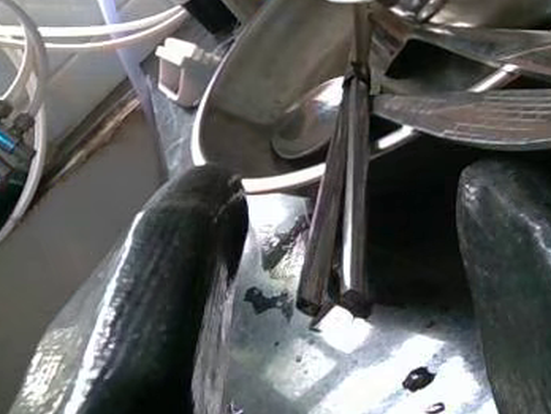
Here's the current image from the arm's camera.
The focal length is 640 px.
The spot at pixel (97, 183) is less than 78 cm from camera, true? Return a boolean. true
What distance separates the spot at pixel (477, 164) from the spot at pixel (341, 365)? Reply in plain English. The segment joining the spot at pixel (477, 164) and the spot at pixel (341, 365) has a length of 74 mm.
